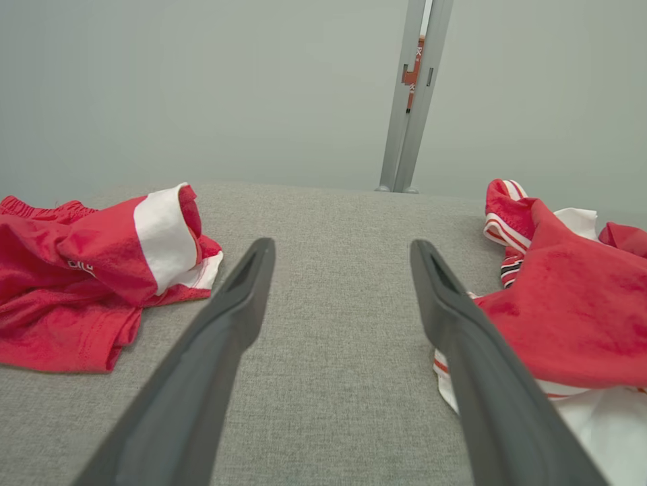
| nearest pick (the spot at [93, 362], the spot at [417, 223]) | spot at [93, 362] |
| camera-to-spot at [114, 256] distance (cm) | 21 |
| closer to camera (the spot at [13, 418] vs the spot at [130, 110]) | spot at [13, 418] |
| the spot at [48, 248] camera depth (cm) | 20 |
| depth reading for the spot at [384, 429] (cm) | 18 |
